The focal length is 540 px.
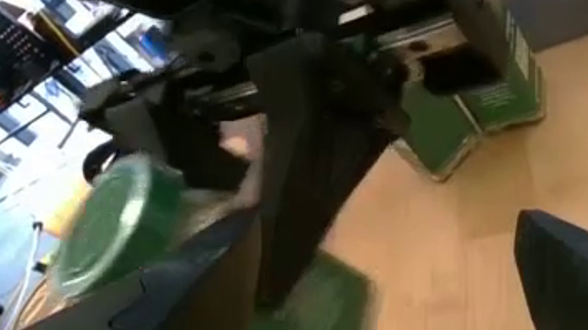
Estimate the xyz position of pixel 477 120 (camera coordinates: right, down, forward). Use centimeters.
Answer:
(11.6, -2.8, 33.1)

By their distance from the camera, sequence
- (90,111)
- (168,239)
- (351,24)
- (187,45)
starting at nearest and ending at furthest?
(168,239), (351,24), (187,45), (90,111)

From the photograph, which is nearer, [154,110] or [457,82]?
[457,82]

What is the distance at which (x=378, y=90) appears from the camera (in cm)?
16.9

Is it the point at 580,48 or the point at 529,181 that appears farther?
the point at 580,48

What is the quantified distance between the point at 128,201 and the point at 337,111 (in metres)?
0.068

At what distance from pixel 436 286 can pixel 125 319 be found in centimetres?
25.5

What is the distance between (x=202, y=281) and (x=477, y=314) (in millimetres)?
226

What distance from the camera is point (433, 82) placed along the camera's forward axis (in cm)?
18.7

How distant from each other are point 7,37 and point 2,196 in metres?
1.329

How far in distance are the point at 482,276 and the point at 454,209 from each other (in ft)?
0.168

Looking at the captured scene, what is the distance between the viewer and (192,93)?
0.218 meters

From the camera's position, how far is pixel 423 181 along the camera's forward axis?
0.355 metres

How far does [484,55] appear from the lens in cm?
16.5

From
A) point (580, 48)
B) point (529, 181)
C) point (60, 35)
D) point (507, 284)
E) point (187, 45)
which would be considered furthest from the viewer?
point (60, 35)

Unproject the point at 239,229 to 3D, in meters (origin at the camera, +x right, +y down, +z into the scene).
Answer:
(-0.010, 0.012, 0.098)

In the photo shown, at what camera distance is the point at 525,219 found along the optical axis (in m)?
0.102

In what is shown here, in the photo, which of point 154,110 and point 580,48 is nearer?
point 154,110

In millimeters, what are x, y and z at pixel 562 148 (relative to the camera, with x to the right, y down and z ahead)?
(155, -10, 299)

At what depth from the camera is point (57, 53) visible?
104.89 inches

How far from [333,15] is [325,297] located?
0.333 ft

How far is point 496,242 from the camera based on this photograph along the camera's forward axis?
289 mm

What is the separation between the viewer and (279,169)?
0.160m
